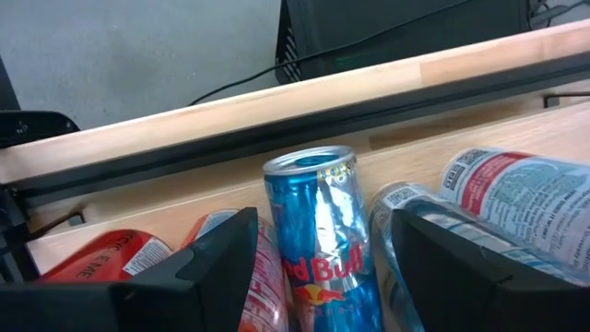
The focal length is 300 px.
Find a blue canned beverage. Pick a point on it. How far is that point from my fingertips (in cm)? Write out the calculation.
Where the fingertips would meet: pixel (325, 221), depth ≈ 11.0 cm
Blue canned beverage: pixel (322, 230), depth ≈ 15.1 cm
Forward = object depth − fingertip depth = 15.1 − 11.0 = 4.1 cm
Right of the fingertips ≈ 0.2 cm
Down from the fingertips ≈ 1.2 cm
Distance = √(forward² + right² + down²) = √(4.1² + 0.2² + 1.2²) = 4.3 cm
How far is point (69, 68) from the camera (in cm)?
96.1
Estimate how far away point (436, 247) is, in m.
0.076
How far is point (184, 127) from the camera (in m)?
0.222
